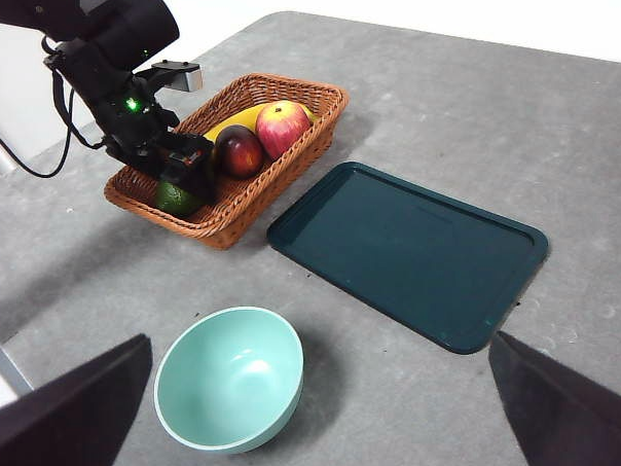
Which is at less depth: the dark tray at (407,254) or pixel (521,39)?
The dark tray at (407,254)
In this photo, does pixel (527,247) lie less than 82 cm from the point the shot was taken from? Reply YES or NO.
YES
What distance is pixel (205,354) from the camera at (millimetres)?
402 mm
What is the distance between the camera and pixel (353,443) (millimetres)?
364 mm
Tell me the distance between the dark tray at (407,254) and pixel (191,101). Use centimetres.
51.2 cm
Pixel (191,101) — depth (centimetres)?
80.5 cm
